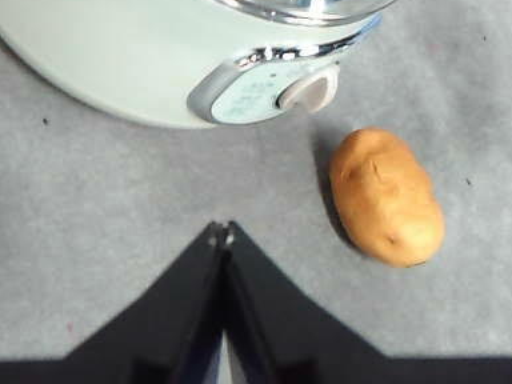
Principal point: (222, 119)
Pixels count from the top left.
Question: so where's the golden-brown potato relative to the camera? x, y, z please, in cm, axes x forward, y left, z up.
Answer: (38.3, -10.4, -4.8)

